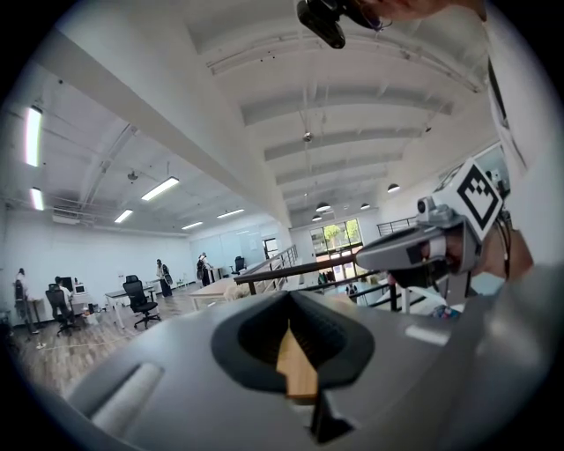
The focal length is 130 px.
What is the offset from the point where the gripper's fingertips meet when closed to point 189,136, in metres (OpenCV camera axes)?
(-0.757, -0.758, 0.690)

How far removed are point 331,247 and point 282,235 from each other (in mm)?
2534

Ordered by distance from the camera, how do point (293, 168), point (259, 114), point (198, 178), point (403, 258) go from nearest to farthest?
point (403, 258)
point (259, 114)
point (198, 178)
point (293, 168)

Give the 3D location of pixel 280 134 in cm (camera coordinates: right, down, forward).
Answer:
(-10.6, -224.3, 290.4)

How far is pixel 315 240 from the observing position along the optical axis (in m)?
6.523

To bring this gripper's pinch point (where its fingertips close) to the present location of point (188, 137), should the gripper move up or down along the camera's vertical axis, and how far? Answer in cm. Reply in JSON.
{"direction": "up", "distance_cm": 73.1}

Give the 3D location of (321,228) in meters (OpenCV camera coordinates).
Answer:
(1.819, 0.171, 6.542)

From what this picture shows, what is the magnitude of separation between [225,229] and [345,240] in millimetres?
5946

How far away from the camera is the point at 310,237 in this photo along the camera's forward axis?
6657 mm

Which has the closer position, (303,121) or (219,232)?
(303,121)

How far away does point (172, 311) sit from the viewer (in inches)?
104.16

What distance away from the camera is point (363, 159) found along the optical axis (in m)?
4.468

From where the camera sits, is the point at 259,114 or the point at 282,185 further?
the point at 282,185

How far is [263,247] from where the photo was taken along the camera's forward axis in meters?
5.888

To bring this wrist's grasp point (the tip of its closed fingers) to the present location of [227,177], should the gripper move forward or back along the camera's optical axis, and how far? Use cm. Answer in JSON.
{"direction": "forward", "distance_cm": 139.8}

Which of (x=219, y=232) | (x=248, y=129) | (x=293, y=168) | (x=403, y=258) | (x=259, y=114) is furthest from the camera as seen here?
(x=219, y=232)

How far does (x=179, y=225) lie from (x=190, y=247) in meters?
1.245

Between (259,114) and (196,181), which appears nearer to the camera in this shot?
(259,114)

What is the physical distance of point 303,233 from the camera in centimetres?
671.6

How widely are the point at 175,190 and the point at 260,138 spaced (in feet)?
10.939

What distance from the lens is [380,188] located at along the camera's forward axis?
6.066 m

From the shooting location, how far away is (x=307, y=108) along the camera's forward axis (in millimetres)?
1976

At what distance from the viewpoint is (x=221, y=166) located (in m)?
1.281

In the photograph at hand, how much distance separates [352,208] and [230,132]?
6554 millimetres

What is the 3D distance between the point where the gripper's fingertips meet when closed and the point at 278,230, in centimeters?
598.3

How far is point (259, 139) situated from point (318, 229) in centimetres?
490.0

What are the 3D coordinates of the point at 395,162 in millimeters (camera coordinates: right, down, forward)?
(4927, -2812, 4618)
